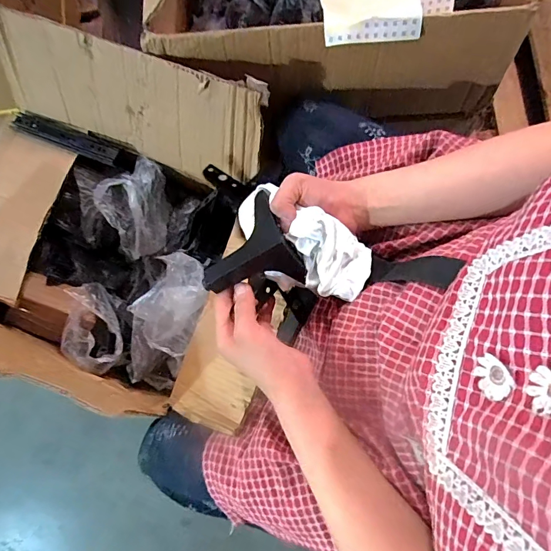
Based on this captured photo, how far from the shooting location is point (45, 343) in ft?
2.40

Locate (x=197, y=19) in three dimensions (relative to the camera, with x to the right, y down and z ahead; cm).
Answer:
(-14.5, -47.4, 74.1)

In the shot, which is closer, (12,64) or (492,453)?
(492,453)

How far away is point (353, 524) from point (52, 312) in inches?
24.44

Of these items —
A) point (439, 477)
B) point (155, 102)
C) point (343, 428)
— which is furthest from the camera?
point (155, 102)

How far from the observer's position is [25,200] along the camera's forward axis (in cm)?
68.7

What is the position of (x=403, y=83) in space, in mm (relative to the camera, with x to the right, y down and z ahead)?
(199, -299, 626)

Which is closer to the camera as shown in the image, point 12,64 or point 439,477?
point 439,477

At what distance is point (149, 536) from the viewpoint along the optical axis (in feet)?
3.37

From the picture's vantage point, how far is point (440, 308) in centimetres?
29.1

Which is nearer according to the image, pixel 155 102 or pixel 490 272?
pixel 490 272

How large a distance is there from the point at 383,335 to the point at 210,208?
0.44 metres

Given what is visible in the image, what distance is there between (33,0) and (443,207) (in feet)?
3.84

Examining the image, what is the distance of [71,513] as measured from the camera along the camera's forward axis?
101.9 cm

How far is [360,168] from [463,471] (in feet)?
1.23

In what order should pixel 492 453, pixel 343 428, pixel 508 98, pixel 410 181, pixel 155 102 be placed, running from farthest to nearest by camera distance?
pixel 508 98 > pixel 155 102 > pixel 410 181 > pixel 343 428 > pixel 492 453

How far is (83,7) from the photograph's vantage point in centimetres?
125.3

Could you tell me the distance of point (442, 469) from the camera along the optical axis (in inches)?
9.73

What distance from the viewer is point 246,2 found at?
68.3cm

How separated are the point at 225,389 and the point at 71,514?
0.82 m

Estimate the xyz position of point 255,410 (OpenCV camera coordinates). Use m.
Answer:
(-0.025, 0.165, 0.490)

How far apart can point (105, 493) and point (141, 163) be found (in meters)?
0.86

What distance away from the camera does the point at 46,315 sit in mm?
721
